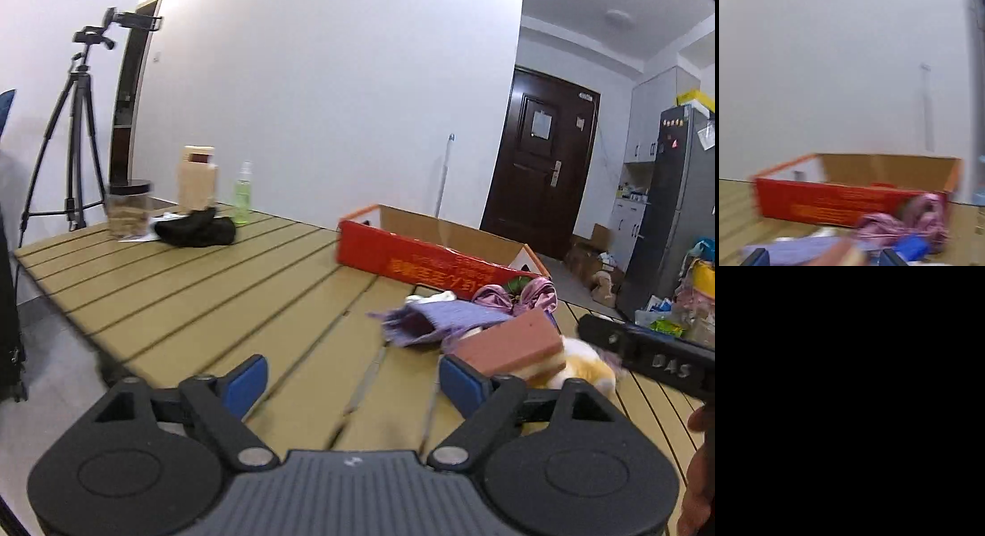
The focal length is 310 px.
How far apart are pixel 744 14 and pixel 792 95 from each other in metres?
0.770

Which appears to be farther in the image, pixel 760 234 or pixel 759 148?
pixel 759 148

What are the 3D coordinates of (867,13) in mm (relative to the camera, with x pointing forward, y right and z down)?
(1694, 95, -689)

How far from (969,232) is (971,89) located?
1.230 meters

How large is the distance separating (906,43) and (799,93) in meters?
0.754

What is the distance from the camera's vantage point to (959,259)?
13.73 inches

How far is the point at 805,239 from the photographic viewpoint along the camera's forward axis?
1.120ft

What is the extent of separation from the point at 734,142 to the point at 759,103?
0.417 m

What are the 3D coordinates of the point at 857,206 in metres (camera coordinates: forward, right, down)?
(0.433, 0.008, 0.105)

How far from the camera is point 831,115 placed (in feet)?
6.155

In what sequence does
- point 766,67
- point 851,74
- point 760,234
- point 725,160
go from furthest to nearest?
point 725,160, point 766,67, point 851,74, point 760,234

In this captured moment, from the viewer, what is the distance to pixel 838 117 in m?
1.860

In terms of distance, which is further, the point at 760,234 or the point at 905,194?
the point at 760,234

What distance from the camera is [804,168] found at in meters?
0.666

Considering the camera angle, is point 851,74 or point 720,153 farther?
point 720,153

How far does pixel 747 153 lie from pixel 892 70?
1.252 metres

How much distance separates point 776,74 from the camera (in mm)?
2031

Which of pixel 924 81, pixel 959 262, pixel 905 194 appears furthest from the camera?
pixel 924 81

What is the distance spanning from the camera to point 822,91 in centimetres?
188.5

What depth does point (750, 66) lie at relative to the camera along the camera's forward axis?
213.3 cm

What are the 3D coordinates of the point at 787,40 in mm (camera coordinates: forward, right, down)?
(1958, -406, -617)

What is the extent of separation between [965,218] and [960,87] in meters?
1.182

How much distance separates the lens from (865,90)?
1.762 meters
